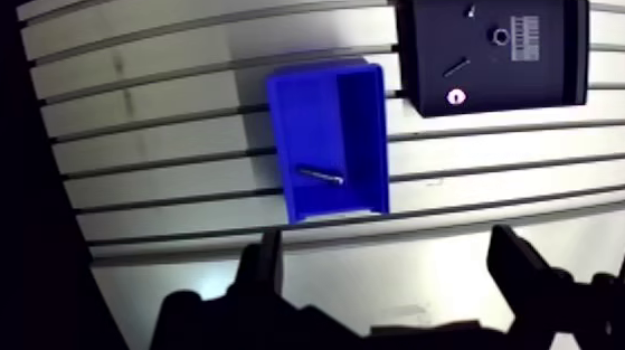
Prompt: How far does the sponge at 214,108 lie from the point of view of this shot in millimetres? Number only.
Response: No sponge visible.

Prompt: How far does the camera sit from the washer at 456,95 in millimetres? Number only.
Response: 441

Prompt: Give the pixel coordinates of the white label.
Response: 526,32

Prompt: Any nut in view?
Response: Yep.

Prompt: Estimate depth: point 105,58. (Unit: millimetres) Number only.
Response: 420

Prompt: Camera-to-thin screw at 460,65 range in millimetres? Number only.
Response: 424

